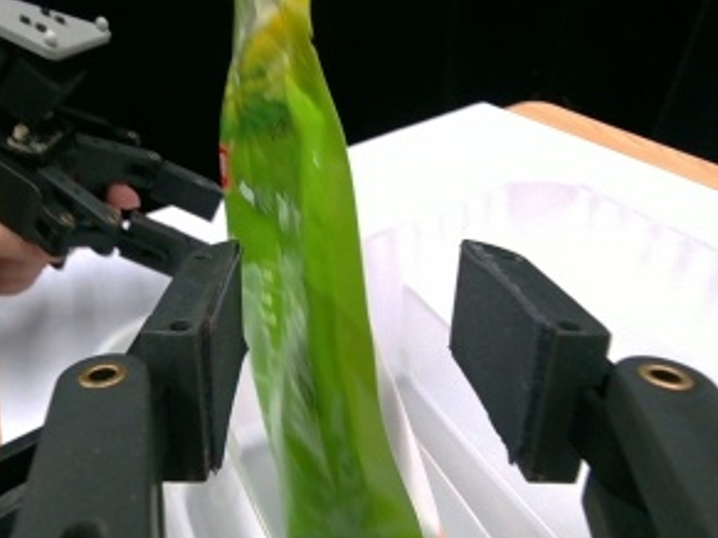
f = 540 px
3D dist the spot at pixel (526, 398) to the spot at pixel (70, 201): 22 centimeters
farther target (the spot at pixel (70, 201), the spot at pixel (215, 289)): the spot at pixel (70, 201)
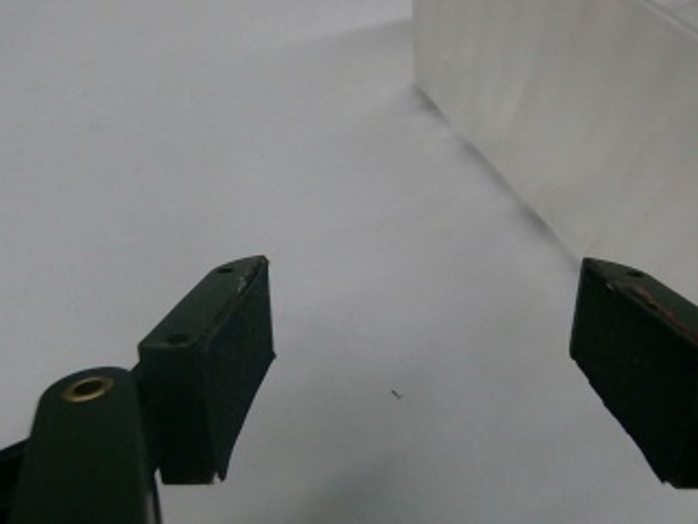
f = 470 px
3D dist the spot at pixel (354, 490) to the container wall near (655, 140): 13 centimeters
farther target (the spot at pixel (605, 228), the container wall near (655, 140)): the spot at pixel (605, 228)
